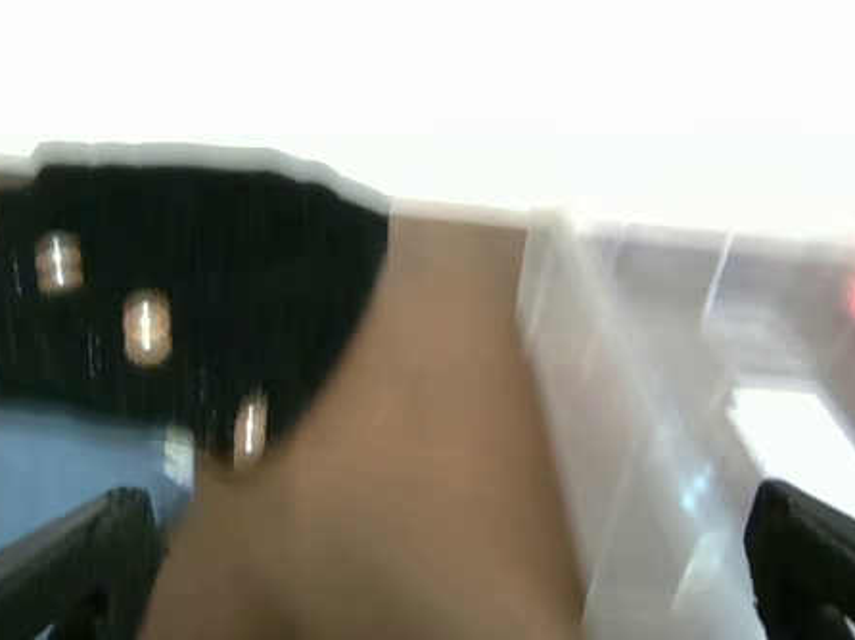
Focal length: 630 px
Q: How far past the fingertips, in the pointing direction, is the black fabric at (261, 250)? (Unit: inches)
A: 12.7
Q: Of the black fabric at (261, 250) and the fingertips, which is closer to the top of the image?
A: the black fabric at (261, 250)
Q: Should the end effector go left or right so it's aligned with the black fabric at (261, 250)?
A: left
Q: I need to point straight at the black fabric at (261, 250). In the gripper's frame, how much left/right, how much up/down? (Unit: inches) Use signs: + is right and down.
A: [-4.7, 3.4]
